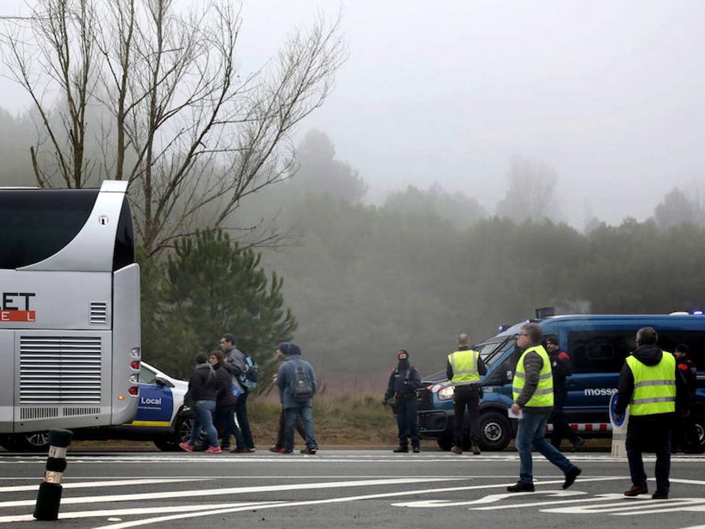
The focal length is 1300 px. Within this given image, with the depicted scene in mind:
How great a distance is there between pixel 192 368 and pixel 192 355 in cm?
41

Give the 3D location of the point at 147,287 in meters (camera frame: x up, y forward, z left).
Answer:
(-0.53, 30.16, 4.77)

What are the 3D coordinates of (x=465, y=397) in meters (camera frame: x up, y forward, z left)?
(-2.16, 21.18, -1.84)

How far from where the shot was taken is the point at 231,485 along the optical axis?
13.3 metres

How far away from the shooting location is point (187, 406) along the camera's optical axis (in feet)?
70.9

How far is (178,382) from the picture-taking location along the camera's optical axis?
72.7 feet

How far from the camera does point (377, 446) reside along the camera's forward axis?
2677 cm

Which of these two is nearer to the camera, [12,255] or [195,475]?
[195,475]

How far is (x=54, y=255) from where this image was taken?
1777 cm

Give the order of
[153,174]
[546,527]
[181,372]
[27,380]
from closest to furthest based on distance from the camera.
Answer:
[546,527], [27,380], [181,372], [153,174]

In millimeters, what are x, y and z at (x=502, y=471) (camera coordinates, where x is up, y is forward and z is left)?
(-2581, 16214, -1869)

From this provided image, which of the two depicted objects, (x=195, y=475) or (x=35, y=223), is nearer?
(x=195, y=475)

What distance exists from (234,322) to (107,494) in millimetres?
21543

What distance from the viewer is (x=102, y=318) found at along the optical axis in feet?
58.5

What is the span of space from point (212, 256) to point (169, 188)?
3.61 metres

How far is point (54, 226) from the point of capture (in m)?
17.9

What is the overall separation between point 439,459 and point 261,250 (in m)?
18.7

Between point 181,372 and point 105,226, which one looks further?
point 181,372

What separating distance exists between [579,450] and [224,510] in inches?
571

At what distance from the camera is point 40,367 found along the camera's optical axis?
58.3ft

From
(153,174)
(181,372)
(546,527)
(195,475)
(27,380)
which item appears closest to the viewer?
(546,527)

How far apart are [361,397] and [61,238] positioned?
1954 cm

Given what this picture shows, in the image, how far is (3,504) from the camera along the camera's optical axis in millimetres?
10999
